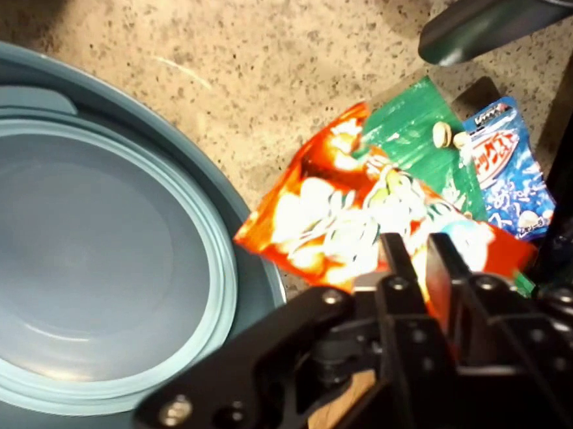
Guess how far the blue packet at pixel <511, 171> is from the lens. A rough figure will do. about 34 cm
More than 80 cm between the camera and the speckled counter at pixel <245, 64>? no
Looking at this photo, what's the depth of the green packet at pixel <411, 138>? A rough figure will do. about 33 cm
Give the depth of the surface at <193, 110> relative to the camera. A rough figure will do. about 34 cm
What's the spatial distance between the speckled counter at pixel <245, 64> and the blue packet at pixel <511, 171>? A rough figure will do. about 21 cm
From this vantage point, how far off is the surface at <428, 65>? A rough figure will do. about 33 cm
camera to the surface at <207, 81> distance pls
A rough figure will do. about 33 cm
